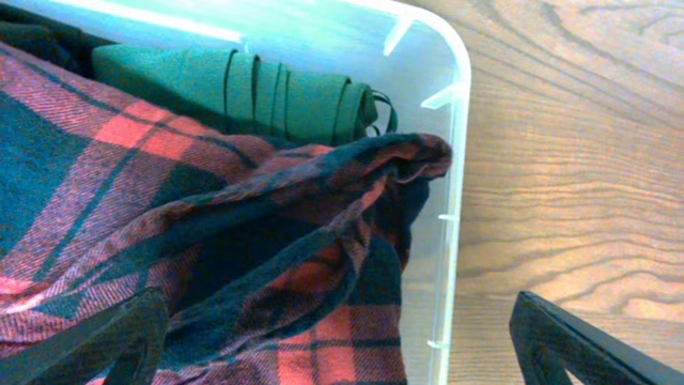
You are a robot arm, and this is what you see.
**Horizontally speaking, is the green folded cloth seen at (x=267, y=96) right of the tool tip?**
No

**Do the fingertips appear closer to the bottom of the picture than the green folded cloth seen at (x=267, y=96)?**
Yes

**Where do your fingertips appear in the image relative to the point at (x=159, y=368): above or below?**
Above

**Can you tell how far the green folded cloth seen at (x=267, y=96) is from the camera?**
159 millimetres

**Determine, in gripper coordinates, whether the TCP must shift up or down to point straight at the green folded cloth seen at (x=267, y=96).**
Up

